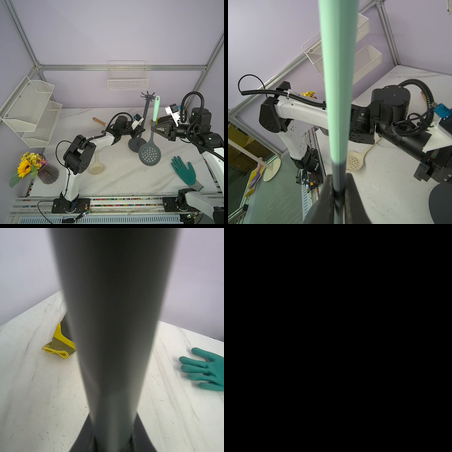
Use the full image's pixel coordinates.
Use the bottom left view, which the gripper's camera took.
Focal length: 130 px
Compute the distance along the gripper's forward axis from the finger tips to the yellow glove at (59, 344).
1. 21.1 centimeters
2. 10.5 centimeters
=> 1
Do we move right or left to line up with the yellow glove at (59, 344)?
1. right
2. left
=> 2
